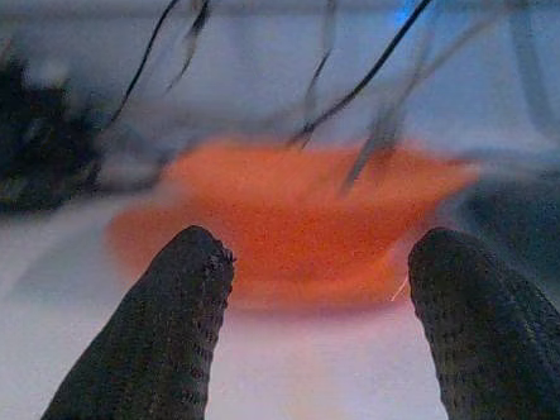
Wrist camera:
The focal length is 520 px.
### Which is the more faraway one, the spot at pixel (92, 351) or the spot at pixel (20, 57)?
That's the spot at pixel (20, 57).

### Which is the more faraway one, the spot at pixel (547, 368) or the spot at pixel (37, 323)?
That's the spot at pixel (37, 323).

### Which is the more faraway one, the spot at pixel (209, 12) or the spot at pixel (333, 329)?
That's the spot at pixel (209, 12).

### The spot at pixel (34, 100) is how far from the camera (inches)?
I'd say 23.6 inches.

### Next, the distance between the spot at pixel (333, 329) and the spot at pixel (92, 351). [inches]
I get 7.6 inches.

